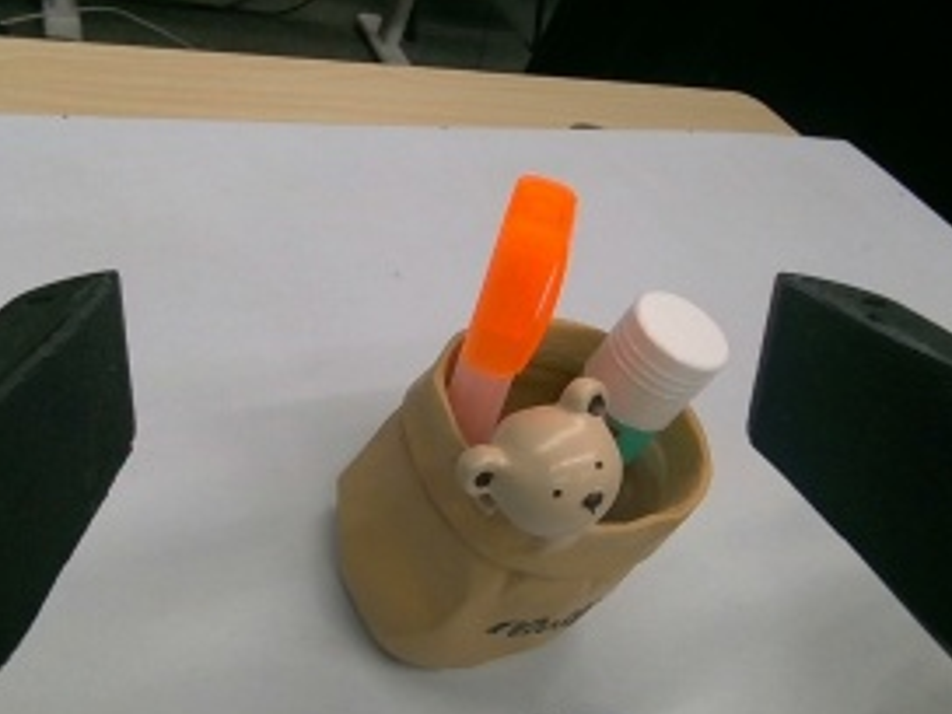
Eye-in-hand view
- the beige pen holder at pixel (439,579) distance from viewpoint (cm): 18.8
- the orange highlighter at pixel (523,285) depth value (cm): 15.6
